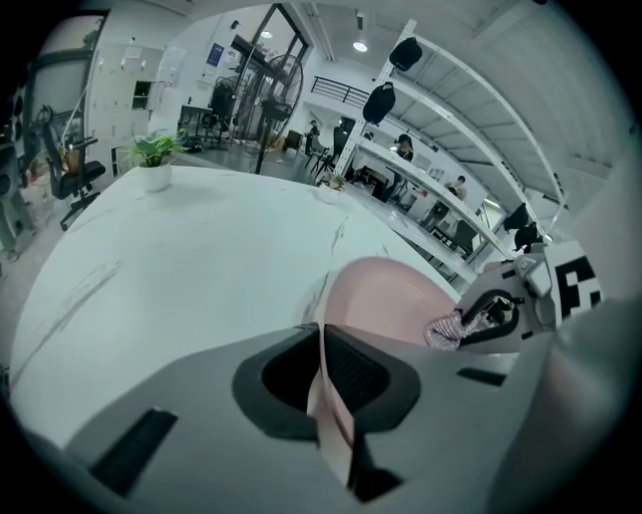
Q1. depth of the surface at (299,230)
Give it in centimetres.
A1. Roughly 23.7 centimetres from the viewpoint.

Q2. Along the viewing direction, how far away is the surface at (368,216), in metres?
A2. I'd say 0.456 metres.

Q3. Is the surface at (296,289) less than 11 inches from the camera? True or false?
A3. True

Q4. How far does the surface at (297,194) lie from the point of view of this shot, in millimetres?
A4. Around 361 millimetres.

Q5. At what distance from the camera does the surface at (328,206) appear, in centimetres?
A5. It's 38.2 centimetres away.

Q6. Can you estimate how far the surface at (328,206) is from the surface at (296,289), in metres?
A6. It's about 0.285 metres.

